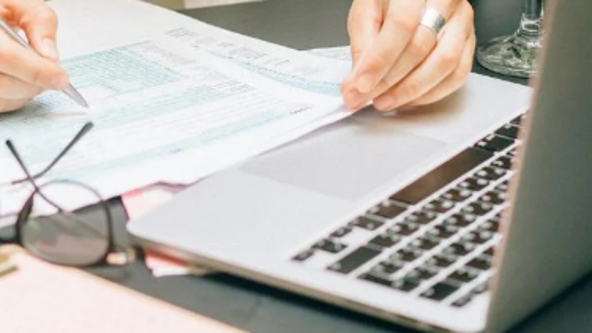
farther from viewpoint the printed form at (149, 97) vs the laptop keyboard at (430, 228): The printed form
